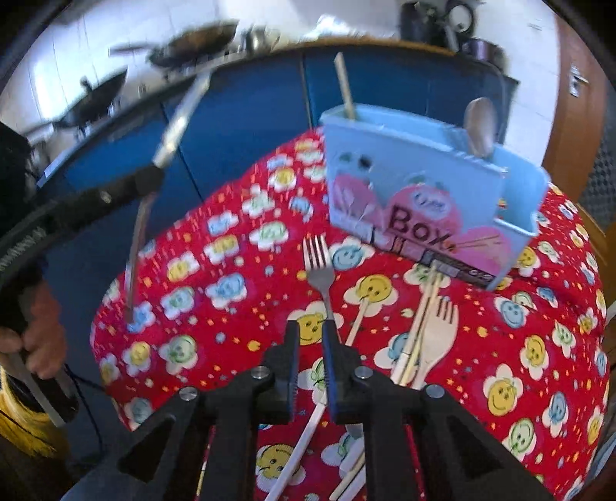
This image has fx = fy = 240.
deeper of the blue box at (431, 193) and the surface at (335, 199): The surface at (335, 199).
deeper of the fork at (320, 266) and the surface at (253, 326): The fork at (320, 266).
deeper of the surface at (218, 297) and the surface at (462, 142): The surface at (218, 297).
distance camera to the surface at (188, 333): 7 inches.
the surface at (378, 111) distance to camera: 7 inches.
